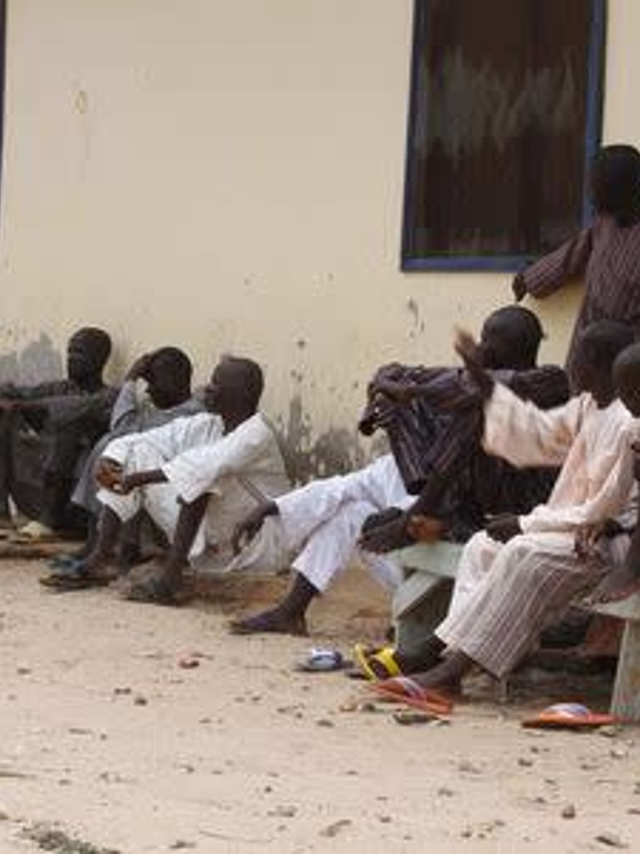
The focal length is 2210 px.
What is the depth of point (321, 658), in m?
7.33
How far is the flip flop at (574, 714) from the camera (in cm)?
644.9
